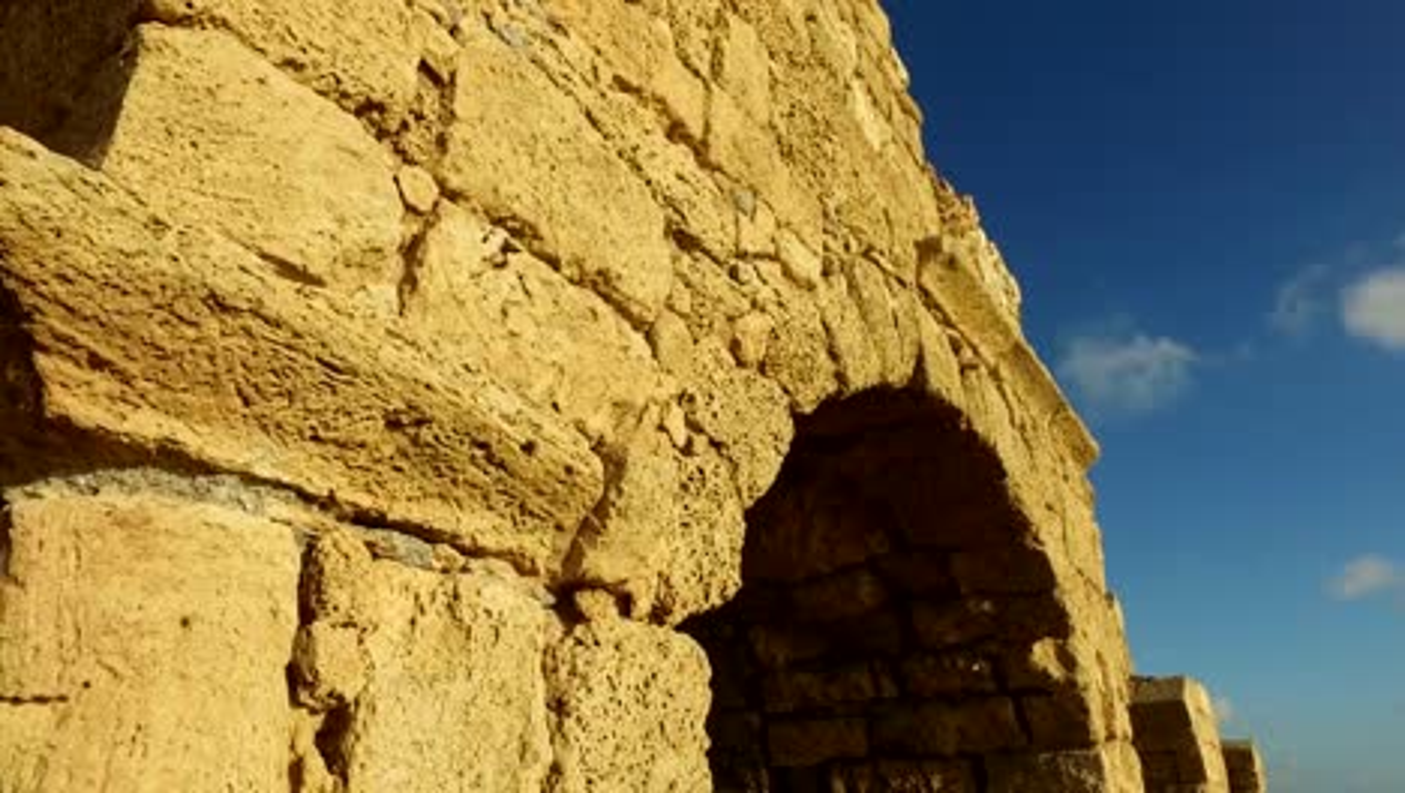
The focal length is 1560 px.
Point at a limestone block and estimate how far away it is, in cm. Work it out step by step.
Pixel: (247, 157)
Opposite edges: (103, 70), (397, 247)
Size in pixels = √((397 - 103)² + (247 - 70)²) = 343 px
Real size ≈ 48.0 cm
Depth = focal length × real size / size in pixels = 1560 × 48.0 / 343 = 218.3 cm
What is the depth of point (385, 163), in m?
2.414
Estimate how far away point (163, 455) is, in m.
1.984
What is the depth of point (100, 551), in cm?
187.7
